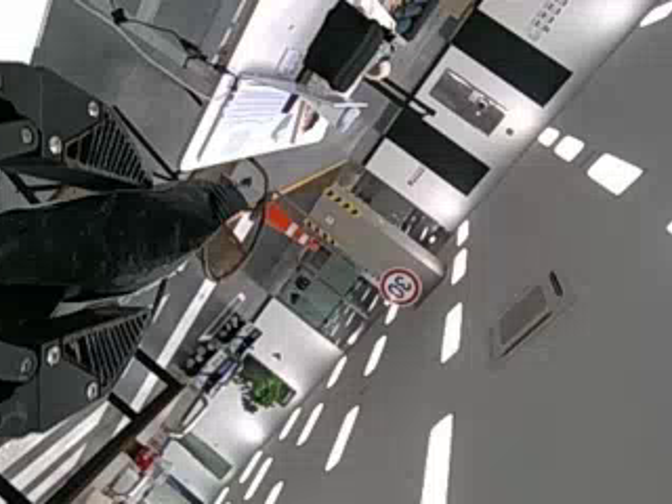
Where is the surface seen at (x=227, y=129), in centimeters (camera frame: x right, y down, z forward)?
(-27.5, -31.2, 113.0)

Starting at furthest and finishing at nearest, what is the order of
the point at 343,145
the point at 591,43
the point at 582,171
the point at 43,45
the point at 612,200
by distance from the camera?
the point at 591,43 → the point at 343,145 → the point at 582,171 → the point at 612,200 → the point at 43,45

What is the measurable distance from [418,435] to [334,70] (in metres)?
3.911

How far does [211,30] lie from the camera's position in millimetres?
1988

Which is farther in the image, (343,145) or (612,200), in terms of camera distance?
(343,145)

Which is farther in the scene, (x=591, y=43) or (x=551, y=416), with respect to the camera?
(x=591, y=43)

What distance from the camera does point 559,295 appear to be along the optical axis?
12.855 feet

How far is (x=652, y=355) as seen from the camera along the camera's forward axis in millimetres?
2543

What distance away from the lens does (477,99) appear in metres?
9.579

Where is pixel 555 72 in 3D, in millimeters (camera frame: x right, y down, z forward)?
(4232, -3497, 9147)

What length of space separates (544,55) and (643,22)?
1.591m

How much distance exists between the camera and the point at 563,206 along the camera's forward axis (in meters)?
5.399

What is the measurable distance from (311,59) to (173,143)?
4.551ft

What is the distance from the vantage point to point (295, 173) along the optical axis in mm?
6014

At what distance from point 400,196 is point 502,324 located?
6160 millimetres

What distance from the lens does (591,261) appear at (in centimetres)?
388.8

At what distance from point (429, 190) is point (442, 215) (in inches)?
24.41

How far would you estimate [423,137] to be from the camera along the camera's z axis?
32.732 ft

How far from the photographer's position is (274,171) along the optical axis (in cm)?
513.1

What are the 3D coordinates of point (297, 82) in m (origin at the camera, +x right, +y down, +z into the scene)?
(-0.115, -0.493, 1.313)

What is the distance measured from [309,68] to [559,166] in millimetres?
6248

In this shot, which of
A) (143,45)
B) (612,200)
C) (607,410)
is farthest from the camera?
(612,200)

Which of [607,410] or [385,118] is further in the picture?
[385,118]
